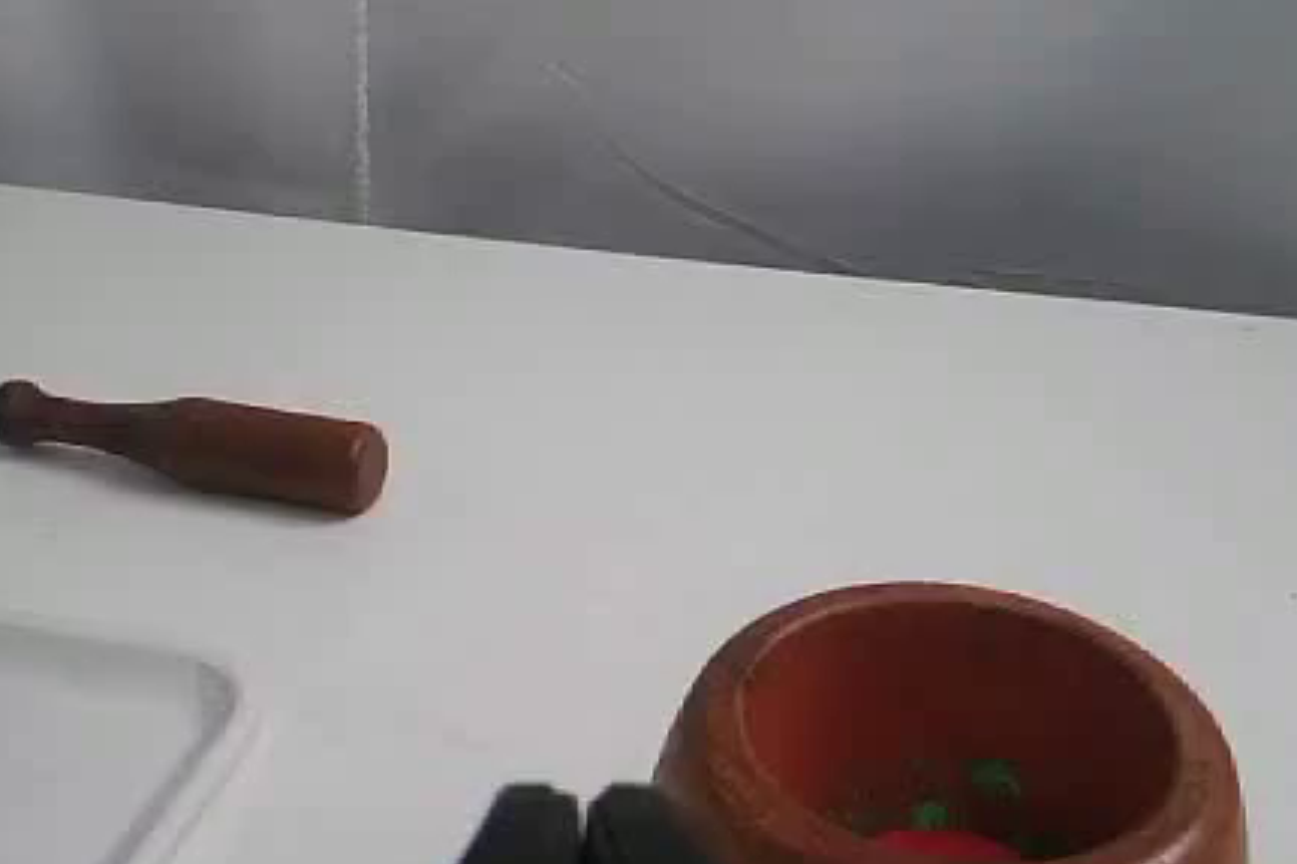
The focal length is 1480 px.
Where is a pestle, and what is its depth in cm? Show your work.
Location: (191, 444)
Edges: (179, 485), (193, 399)
Size in pixels = √((193 − 179)² + (485 − 399)²) = 87 px
Physical size ≈ 3.1 cm
Distance = focal length × physical size / size in pixels = 1480 × 3.1 / 87 = 52.7 cm
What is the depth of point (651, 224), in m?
0.807
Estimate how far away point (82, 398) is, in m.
0.584
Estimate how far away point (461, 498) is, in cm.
52.6
